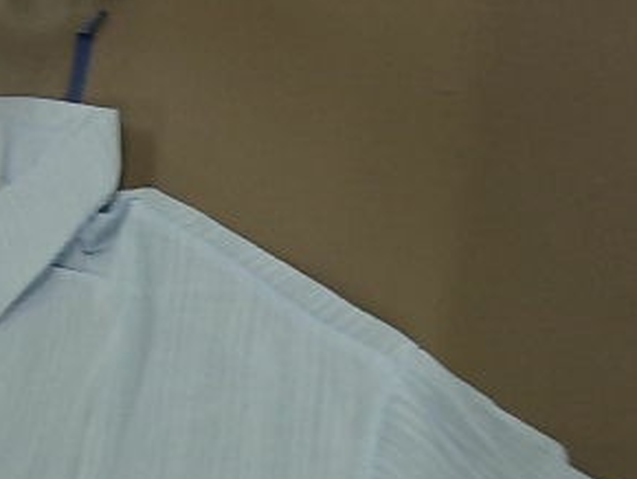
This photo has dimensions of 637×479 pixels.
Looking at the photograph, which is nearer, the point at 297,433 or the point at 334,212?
the point at 297,433

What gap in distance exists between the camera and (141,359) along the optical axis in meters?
0.433

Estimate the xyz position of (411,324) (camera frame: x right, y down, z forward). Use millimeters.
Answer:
(36, 33, 393)

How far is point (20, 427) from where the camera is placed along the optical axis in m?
0.446

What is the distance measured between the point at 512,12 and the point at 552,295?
0.391ft

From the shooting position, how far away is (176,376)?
1.391ft

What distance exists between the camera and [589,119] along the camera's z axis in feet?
1.290

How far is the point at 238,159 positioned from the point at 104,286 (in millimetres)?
83

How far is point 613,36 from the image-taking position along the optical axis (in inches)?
15.73

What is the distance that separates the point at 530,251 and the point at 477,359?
45mm

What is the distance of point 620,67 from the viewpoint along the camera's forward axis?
1.296ft

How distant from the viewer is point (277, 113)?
0.446 m

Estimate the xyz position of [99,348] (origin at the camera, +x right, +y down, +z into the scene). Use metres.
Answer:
(-0.097, 0.048, 0.443)

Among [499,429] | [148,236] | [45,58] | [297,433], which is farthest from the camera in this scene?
[45,58]

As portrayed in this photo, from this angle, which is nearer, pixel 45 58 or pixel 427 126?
pixel 427 126

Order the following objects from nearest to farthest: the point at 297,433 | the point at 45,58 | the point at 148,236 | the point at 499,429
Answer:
1. the point at 499,429
2. the point at 297,433
3. the point at 148,236
4. the point at 45,58

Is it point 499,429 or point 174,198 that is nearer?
point 499,429

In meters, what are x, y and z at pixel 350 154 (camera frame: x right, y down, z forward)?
(0.013, -0.035, 0.427)

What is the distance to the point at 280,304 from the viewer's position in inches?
16.37

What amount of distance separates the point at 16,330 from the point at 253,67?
0.162 metres

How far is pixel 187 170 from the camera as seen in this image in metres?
0.455

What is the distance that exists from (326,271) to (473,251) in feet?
0.199

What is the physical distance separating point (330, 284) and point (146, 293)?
0.283 feet
